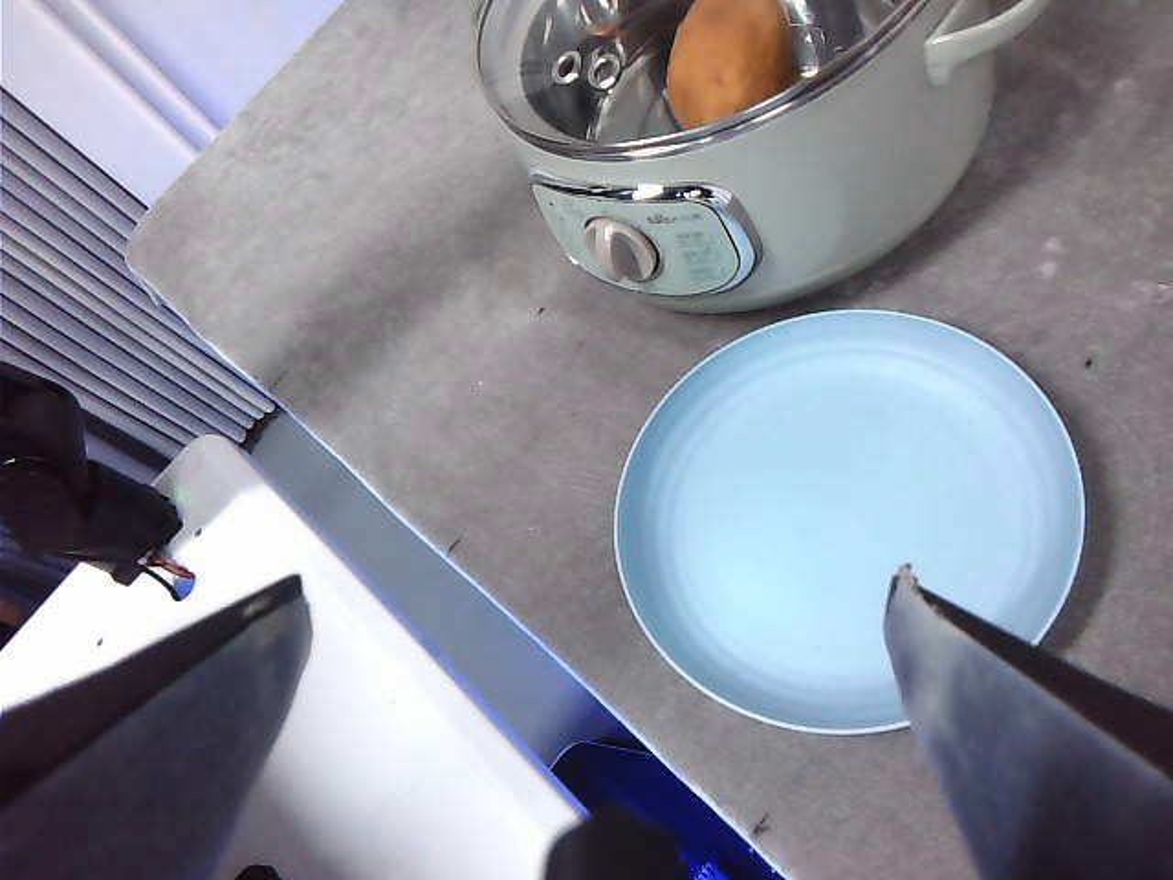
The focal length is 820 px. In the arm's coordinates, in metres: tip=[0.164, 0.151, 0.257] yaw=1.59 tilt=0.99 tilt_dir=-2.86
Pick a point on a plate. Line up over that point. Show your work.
Plate: at (849, 514)
Going straight down, the gripper lands at: (814, 820)
Gap right in the picture ≈ 0.033 m
Gap up in the picture ≈ 0.125 m
Picture right, in the arm's axes = (cos(yaw), sin(yaw)) = (cos(1.59), sin(1.59)) = (-0.019, 1.000)
Picture up, in the arm's axes = (-sin(yaw), cos(yaw)) = (-1.000, -0.019)
Move = gap right × picture right + gap up × picture up = 0.033 × (-0.019, 1.000) + 0.125 × (-1.000, -0.019) = (-0.126, 0.031) m
Goal = tip + move = (0.164, 0.151) + (-0.126, 0.031) = (0.038, 0.182) m
Distance to move = √((-0.126)² + 0.031²) = 0.130 m
Lined up before moving (within 0.02 m)? 0.130 ≥ 0.02, so no
